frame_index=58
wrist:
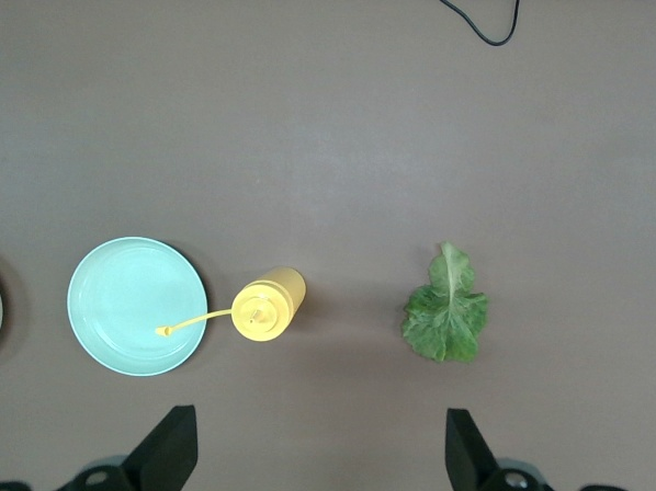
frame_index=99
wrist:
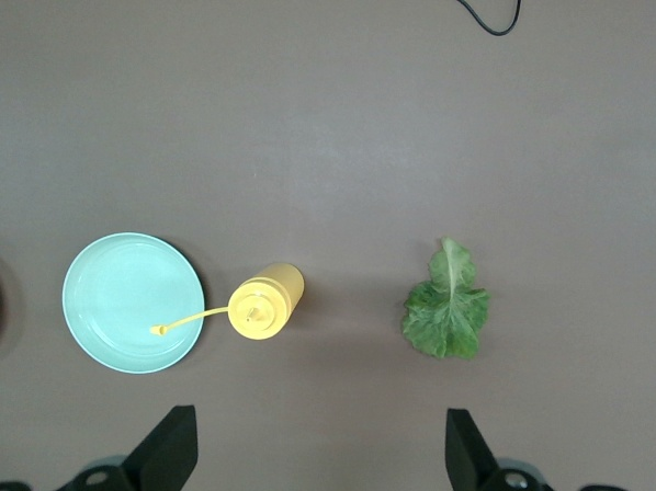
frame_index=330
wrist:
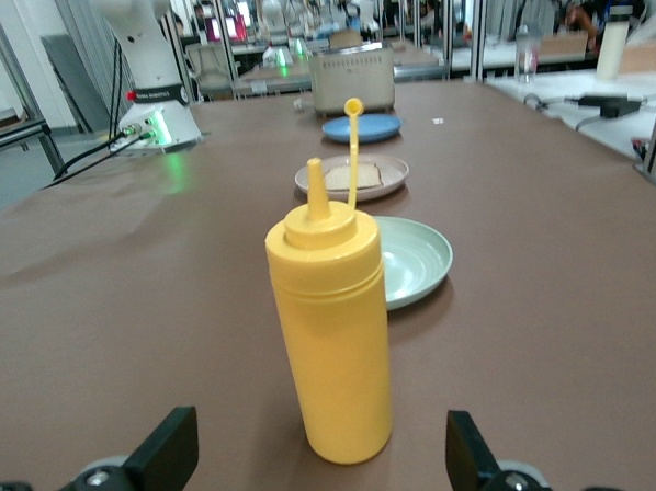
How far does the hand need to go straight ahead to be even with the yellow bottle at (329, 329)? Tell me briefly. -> 0.062 m.
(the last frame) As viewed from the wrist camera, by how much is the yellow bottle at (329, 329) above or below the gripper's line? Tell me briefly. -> 0.019 m up relative to the gripper axis.
